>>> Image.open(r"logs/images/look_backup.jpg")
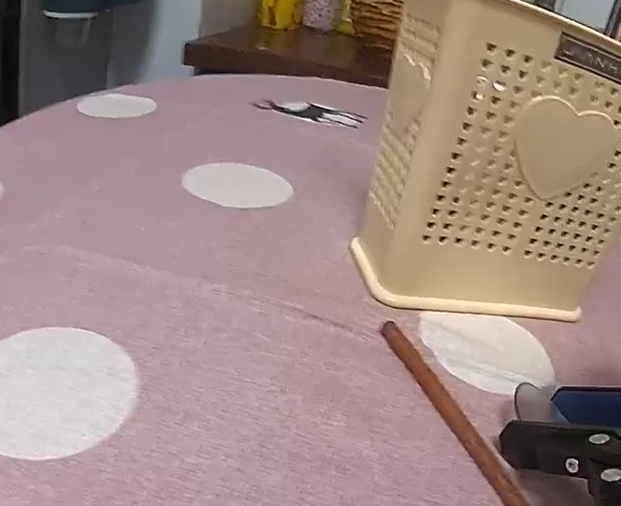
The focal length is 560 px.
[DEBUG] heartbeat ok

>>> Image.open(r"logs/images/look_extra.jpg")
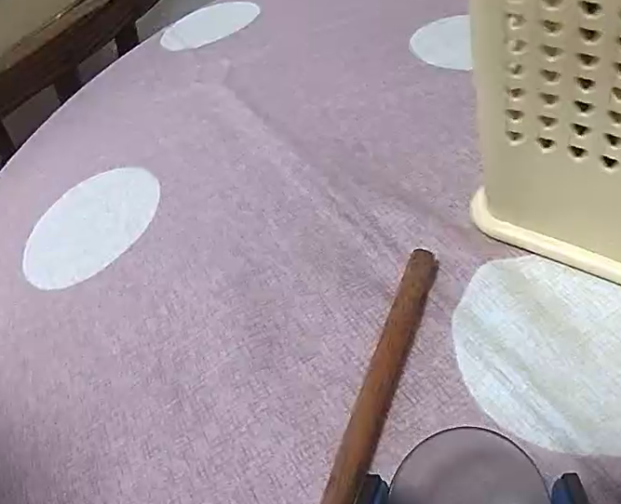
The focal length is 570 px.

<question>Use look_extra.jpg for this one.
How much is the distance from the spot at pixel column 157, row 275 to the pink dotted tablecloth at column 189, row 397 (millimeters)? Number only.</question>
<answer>54</answer>
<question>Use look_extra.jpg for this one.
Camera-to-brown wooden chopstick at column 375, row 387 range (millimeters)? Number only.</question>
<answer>141</answer>
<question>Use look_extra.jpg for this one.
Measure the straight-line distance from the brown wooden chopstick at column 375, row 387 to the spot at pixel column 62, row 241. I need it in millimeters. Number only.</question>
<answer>158</answer>
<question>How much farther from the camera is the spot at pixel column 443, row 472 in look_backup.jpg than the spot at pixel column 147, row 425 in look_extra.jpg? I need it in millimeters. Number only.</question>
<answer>28</answer>
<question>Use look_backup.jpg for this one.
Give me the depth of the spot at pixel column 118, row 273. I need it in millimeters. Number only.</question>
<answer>252</answer>
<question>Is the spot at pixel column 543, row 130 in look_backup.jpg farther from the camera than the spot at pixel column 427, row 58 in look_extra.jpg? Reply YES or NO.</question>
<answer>NO.</answer>
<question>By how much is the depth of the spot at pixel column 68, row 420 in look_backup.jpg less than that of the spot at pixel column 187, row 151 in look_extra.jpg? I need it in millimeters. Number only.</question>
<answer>78</answer>
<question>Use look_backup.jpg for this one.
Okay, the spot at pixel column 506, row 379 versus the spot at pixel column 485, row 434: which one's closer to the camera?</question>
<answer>spot at pixel column 485, row 434</answer>
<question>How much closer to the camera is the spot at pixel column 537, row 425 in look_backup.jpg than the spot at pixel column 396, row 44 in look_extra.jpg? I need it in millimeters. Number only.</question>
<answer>99</answer>
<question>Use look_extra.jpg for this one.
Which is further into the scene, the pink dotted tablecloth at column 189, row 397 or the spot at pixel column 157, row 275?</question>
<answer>spot at pixel column 157, row 275</answer>
